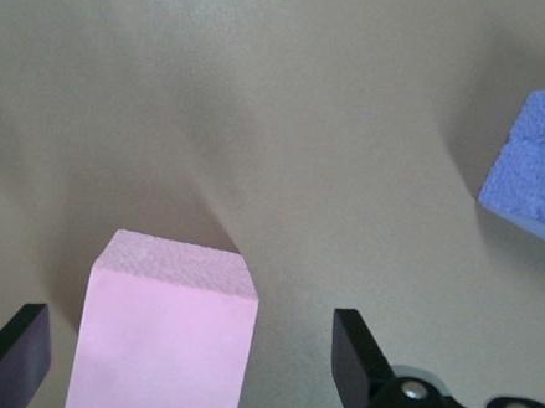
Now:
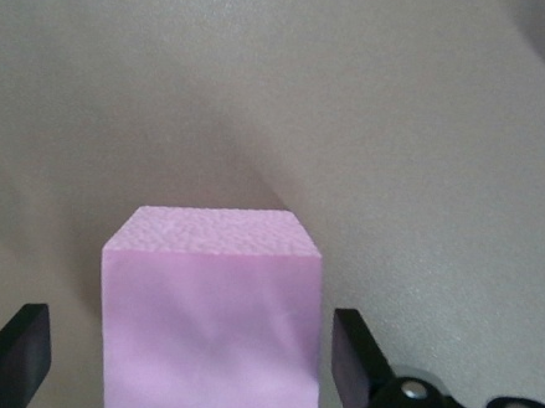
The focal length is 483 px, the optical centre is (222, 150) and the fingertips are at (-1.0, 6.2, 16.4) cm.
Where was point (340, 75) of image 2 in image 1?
[301, 152]
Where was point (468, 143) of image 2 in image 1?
[391, 224]
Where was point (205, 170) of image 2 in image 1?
[177, 208]
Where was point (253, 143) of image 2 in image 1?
[221, 194]
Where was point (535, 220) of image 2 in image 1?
[432, 294]
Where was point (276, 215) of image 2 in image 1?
[229, 256]
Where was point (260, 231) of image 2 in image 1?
[215, 270]
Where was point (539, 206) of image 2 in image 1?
[437, 284]
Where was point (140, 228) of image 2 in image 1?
[120, 252]
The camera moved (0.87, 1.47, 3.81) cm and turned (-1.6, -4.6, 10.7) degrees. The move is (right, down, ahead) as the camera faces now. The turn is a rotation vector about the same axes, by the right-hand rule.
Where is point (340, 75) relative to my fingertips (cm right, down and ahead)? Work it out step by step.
Same point in image 1: (301, 152)
Lens distortion: small
Corrected for the turn = (301, 152) rotated by (1.6, 4.6, -10.7) degrees = (339, 120)
Disparity in y = 120 − 75 = 45 px
Pixels from centre = 120 − 150 = -30 px
Depth = (focal length × move down − pixels from centre × move ahead) / disparity = (483 × 1.47 − (-30) × 3.81) / 45 = (710.01 − (-114.3)) / 45 = 824.31 / 45 = 18.3 cm
Right of the camera = (x − centre x) × depth / focal length = (340 − 222) × 18.3 / 483 = 4.5 cm
Down from the camera = (y − centre y) × depth / focal length = (75 − 150) × 18.3 / 483 = -2.8 cm
Offset = (right, down, depth) − fingertips = (4.5, -2.8, 18.3) − (-1.0, 6.2, 16.4) = (5.5, -9.0, 1.9) cm
Between the fingers? no
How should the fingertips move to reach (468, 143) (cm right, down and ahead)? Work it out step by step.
Same point in image 1: (391, 224)
Lens distortion: small
Corrected for the turn = (391, 224) rotated by (1.6, 4.6, -10.7) degrees = (445, 175)
Disparity in y = 175 − 143 = 32 px
Pixels from centre = 175 − 150 = 25 px
Depth = (focal length × move down − pixels from centre × move ahead) / disparity = (483 × 1.47 − 25 × 3.81) / 32 = (710.01 − 95.25) / 32 = 614.76 / 32 = 19.2 cm
Right of the camera = (x − centre x) × depth / focal length = (468 − 222) × 19.2 / 483 = 9.8 cm
Down from the camera = (y − centre y) × depth / focal length = (143 − 150) × 19.2 / 483 = -0.3 cm
Offset = (right, down, depth) − fingertips = (9.8, -0.3, 19.2) − (-1.0, 6.2, 16.4) = (10.8, -6.5, 2.8) cm
Between the fingers? no
